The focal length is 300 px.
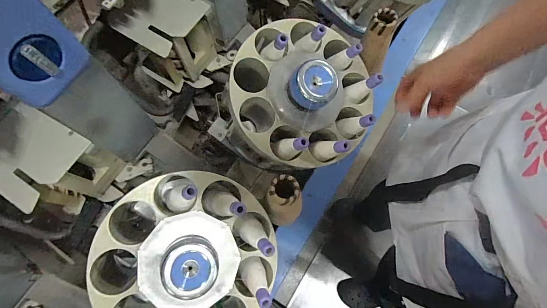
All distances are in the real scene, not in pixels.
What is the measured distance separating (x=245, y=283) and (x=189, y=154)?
0.980ft

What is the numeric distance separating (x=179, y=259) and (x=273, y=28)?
0.386m

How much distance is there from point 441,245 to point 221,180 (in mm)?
318

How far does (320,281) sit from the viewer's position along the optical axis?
1.174 meters

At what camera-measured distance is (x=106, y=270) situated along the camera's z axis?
49.2 centimetres

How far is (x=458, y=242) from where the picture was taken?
381 millimetres

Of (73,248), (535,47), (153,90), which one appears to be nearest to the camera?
(535,47)

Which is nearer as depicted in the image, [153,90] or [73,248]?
[73,248]

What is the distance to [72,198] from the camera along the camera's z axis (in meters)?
0.564

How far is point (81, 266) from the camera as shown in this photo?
61.6 centimetres

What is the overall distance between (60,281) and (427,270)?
634 mm

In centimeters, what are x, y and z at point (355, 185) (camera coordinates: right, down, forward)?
(34.0, 13.1, 123.5)

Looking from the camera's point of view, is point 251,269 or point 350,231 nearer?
point 251,269

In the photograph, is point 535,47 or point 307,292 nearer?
point 535,47

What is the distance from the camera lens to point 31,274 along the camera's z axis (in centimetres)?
50.7

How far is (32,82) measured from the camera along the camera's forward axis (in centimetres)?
30.8

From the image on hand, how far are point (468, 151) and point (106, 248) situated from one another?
0.497 metres

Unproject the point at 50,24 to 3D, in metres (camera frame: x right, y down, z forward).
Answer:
(-0.221, -0.128, 0.296)

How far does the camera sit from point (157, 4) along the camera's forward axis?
55.7cm

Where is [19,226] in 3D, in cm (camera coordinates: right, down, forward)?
(-46.9, 13.4, 55.2)

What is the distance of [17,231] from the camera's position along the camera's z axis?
0.549 meters

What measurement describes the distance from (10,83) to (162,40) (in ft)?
0.924

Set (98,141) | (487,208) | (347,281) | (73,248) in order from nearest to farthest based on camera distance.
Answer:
(487,208), (98,141), (73,248), (347,281)
